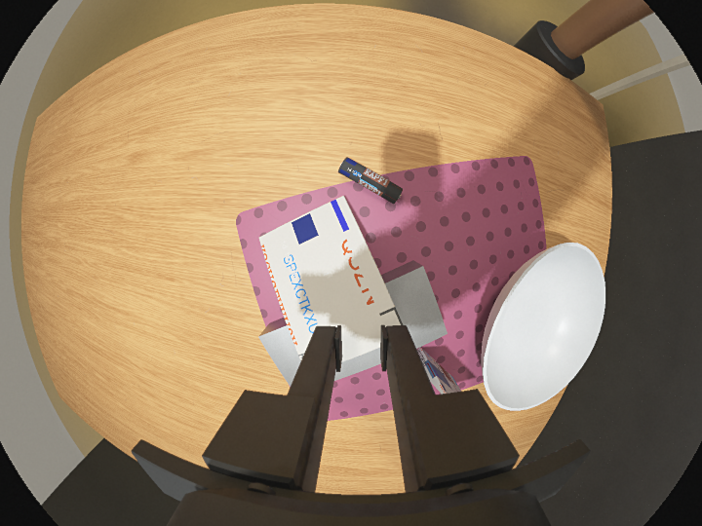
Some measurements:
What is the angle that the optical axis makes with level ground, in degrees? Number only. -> 81
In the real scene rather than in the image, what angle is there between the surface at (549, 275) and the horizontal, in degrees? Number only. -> 35
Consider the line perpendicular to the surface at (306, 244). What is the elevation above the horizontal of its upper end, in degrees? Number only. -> 67
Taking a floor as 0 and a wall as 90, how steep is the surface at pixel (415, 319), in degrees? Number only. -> 0
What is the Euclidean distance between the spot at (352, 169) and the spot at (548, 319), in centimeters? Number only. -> 25.4
